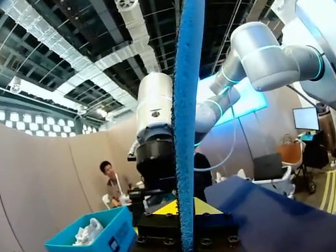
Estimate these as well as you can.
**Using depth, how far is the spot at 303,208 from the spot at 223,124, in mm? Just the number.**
1781

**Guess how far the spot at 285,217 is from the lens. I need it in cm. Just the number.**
27.4

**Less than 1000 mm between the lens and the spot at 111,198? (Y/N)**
N

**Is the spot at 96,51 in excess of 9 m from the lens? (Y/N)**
N

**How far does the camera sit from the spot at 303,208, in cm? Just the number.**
25.2

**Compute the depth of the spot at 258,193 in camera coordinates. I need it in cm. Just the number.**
50.7

